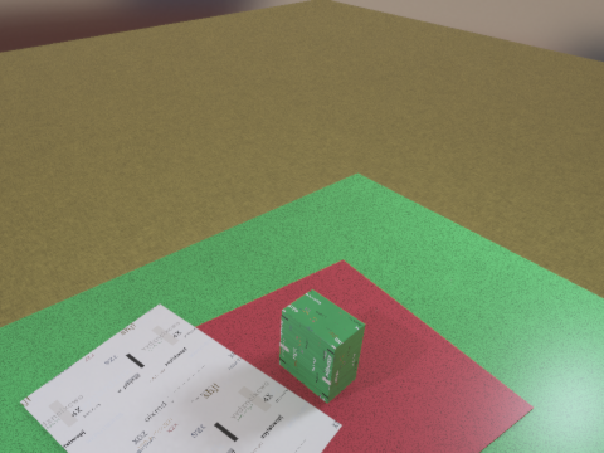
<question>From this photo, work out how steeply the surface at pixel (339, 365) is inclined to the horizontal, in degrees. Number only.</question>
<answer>90</answer>
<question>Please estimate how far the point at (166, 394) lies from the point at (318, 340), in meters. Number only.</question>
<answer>0.19</answer>
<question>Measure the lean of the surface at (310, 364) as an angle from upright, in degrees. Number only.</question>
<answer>0</answer>
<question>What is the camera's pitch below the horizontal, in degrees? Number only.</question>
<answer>35</answer>
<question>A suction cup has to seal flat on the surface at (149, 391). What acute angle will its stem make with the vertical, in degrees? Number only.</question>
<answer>0</answer>
